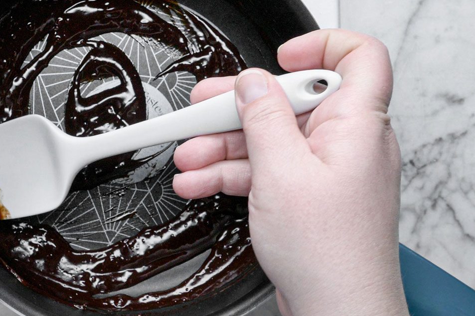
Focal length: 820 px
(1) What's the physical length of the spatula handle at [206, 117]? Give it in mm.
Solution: The estimated length of the spatula handle at [206, 117] is 128 millimetres.
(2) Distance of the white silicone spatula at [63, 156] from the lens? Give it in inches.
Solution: The distance between the lens and the white silicone spatula at [63, 156] is 16.2 inches.
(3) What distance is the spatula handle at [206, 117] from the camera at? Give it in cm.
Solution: In camera coordinates, the spatula handle at [206, 117] has a depth of 39.0 centimetres.
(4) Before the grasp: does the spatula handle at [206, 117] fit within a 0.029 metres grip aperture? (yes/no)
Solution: Yes.
